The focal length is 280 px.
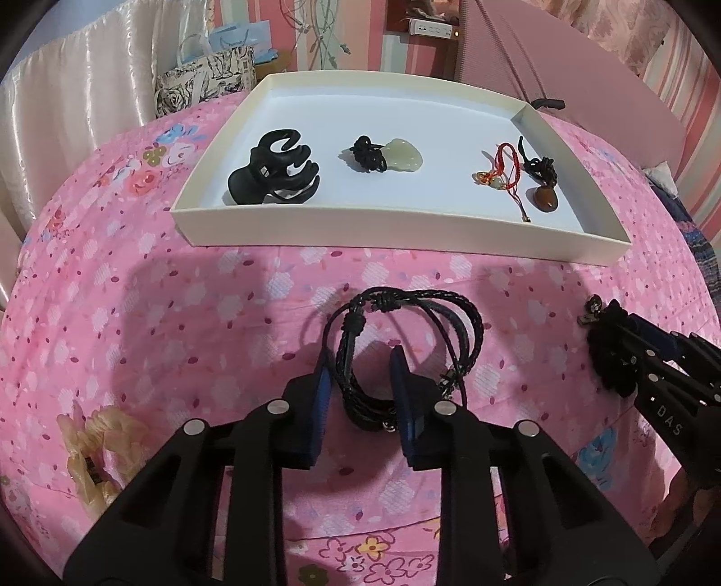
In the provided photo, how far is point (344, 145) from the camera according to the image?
211mm

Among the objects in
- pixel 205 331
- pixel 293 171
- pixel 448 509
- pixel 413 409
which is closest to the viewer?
pixel 448 509

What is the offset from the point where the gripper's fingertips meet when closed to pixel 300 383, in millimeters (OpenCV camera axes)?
(-21, -1, -38)

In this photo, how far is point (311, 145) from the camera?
0.690 ft

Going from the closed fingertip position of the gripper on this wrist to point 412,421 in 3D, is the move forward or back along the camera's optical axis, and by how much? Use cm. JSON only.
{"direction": "back", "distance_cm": 5.5}

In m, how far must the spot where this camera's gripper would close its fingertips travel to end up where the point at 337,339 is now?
0.015

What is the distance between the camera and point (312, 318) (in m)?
0.136

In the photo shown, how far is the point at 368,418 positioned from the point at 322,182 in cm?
15.3

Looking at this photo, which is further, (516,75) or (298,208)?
(516,75)

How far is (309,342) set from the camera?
0.130 metres

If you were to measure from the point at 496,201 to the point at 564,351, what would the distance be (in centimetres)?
12.0

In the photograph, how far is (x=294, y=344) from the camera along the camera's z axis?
129 mm

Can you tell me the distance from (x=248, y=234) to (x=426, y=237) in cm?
9.9

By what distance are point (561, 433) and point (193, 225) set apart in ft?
0.770

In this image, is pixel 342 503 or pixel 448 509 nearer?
pixel 448 509

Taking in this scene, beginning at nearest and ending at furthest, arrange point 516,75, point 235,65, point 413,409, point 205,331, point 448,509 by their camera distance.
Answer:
point 448,509, point 413,409, point 205,331, point 235,65, point 516,75

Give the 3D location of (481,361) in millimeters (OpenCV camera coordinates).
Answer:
(60, 37, 127)

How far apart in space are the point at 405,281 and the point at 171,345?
0.133 metres

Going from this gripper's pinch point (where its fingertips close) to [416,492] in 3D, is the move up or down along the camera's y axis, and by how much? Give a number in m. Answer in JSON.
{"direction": "down", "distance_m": 0.054}

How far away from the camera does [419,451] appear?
6.5 centimetres

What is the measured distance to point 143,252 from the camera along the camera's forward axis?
0.492ft

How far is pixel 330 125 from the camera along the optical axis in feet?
0.752

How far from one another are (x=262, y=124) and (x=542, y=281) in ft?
0.914

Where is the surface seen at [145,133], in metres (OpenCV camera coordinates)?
(-0.281, -0.202, 0.240)

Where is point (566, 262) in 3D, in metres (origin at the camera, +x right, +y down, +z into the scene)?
(0.152, -0.019, 0.164)

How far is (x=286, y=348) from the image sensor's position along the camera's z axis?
0.127 metres

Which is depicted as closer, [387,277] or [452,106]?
[387,277]
